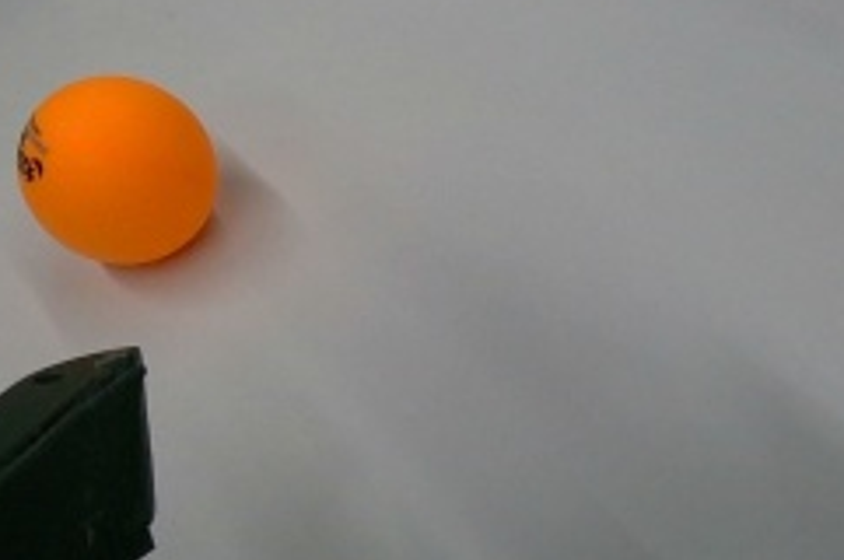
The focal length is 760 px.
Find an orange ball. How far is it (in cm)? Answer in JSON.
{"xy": [117, 159], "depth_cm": 15.0}
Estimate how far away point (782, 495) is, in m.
0.133
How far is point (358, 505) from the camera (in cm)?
13.8
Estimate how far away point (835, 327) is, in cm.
15.2
